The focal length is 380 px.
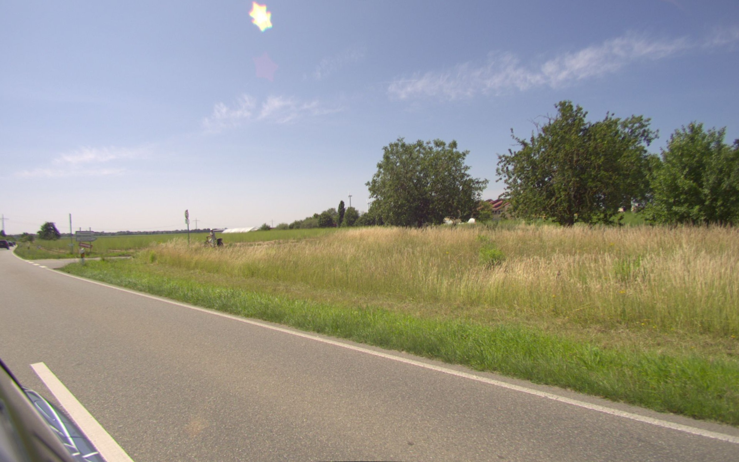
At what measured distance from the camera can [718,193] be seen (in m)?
16.1

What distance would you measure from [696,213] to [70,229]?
40.6 m

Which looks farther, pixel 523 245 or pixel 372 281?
pixel 523 245

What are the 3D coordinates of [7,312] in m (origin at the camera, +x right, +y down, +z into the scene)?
(-7.41, 1.66, 7.99)

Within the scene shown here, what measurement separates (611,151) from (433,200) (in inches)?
471

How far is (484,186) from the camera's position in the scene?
32726 mm

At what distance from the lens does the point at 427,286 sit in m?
9.93

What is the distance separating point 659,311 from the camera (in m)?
6.16

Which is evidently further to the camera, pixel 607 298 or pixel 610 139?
pixel 610 139

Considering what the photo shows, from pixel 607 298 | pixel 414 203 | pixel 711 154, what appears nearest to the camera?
pixel 607 298

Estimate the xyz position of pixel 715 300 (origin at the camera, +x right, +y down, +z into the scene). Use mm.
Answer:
(5605, 1101, 6116)

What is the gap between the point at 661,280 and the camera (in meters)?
7.86

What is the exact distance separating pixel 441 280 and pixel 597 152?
15061 mm

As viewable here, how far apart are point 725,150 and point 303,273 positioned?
58.0ft

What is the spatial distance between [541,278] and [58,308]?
10949 mm

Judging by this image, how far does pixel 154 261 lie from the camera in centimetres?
2137

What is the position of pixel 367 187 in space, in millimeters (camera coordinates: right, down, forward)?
(355, -3835, 35603)

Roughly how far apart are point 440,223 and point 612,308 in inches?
896

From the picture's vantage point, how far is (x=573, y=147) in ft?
67.2

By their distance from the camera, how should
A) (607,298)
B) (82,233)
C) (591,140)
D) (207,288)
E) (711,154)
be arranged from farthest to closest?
1. (82,233)
2. (591,140)
3. (711,154)
4. (207,288)
5. (607,298)

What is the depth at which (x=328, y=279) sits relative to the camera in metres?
11.8

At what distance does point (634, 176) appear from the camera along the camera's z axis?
2089cm

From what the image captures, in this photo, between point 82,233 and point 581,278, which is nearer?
point 581,278
